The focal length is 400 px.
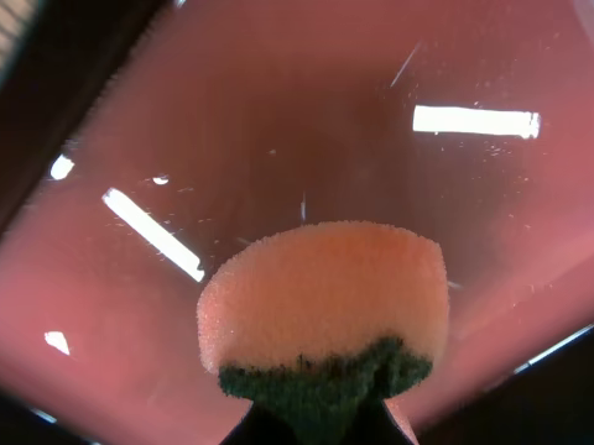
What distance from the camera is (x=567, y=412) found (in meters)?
0.131

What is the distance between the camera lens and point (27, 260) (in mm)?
148

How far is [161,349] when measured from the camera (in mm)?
163

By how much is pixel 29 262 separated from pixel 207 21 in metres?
0.107

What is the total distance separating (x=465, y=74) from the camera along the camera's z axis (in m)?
0.109

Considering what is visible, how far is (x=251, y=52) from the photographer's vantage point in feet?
0.367

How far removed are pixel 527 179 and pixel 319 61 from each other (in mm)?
73

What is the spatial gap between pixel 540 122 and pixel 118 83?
0.122m

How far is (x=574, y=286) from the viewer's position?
0.135m

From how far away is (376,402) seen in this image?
6.8 cm

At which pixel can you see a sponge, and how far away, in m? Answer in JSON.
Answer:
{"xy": [322, 303], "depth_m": 0.069}

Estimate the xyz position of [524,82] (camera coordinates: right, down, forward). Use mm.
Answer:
(64, -39, 109)

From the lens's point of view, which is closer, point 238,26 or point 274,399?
point 274,399

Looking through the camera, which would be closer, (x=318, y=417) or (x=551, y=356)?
(x=318, y=417)

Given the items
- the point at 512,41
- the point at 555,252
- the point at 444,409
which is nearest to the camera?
the point at 512,41

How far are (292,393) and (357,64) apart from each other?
0.284 ft

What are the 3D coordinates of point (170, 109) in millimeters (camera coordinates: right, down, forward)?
(-37, -33, 121)

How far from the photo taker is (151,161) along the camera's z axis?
0.128 m
